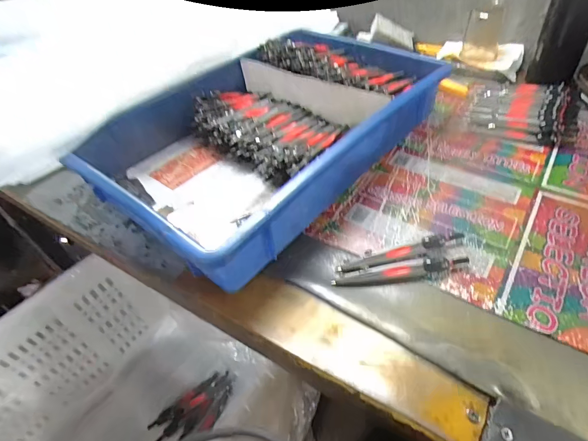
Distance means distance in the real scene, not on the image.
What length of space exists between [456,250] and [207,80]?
40.1cm

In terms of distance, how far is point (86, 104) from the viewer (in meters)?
0.824

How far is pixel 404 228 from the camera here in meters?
0.377

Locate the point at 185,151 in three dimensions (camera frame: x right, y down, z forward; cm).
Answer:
(-14.6, -9.4, 50.7)

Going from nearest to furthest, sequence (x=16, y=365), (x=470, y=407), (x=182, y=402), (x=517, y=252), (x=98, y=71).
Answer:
1. (x=470, y=407)
2. (x=517, y=252)
3. (x=16, y=365)
4. (x=182, y=402)
5. (x=98, y=71)

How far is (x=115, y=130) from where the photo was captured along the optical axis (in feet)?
1.473

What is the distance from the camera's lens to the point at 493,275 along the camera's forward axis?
32.5 centimetres

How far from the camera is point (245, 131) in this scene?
46.2 cm

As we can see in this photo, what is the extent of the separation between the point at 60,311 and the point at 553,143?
70.7cm

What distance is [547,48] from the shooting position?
510mm

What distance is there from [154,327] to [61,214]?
324 mm

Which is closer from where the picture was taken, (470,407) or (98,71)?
(470,407)

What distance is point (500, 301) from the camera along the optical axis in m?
0.306

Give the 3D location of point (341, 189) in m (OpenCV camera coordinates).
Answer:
(0.056, -0.036, 0.420)

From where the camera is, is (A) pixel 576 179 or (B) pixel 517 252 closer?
(B) pixel 517 252

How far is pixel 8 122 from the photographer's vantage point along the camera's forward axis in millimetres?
642

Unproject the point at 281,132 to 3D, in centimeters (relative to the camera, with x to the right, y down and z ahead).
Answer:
(-1.5, -11.1, 46.0)

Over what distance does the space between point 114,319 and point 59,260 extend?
0.309 m

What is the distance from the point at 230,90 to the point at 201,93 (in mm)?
48

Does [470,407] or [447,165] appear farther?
[447,165]

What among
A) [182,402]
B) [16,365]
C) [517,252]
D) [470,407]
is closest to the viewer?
[470,407]

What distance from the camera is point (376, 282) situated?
1.093 feet

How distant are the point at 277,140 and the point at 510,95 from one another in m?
0.351
